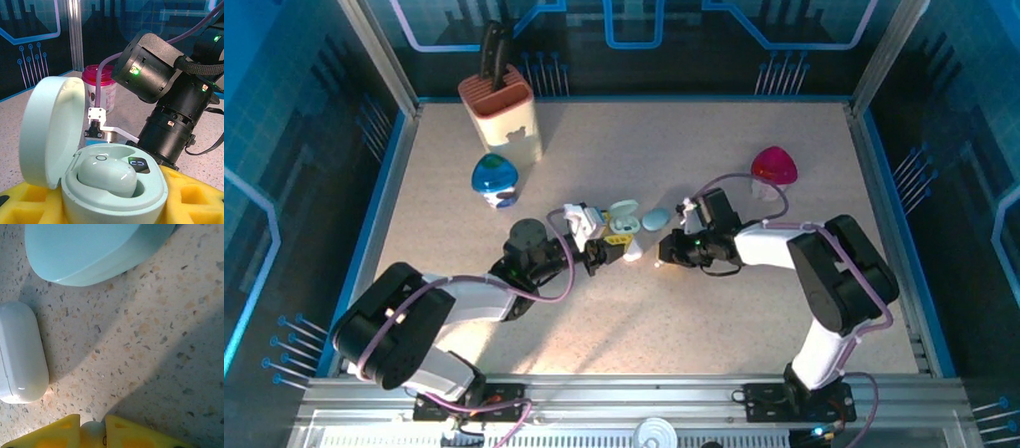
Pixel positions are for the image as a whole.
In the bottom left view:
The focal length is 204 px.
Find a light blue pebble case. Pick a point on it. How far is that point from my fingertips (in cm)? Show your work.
Where the fingertips would meet: pixel (93, 425), depth ≈ 9.3 cm
Light blue pebble case: pixel (90, 247), depth ≈ 6.3 cm
Ahead = object depth - fingertip depth = 6.3 - 9.3 = -3.0 cm
Right of the fingertips ≈ -0.2 cm
Down from the fingertips ≈ -6.7 cm
Straight-line distance = √(ahead² + right² + down²) = √((-3.0)² + (-0.2)² + (-6.7)²) = 7.3 cm
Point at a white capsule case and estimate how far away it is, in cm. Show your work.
Position in the image: (15, 352)
Opposite edges: (4, 304), (25, 403)
Size in the image = √((25 - 4)² + (403 - 304)²) = 101 px
Real size ≈ 5.6 cm
Distance = focal length × real size / size in the image = 204 × 5.6 / 101 = 11.3 cm
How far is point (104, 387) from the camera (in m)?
0.097
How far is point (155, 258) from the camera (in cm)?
7.5
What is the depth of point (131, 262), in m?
0.070
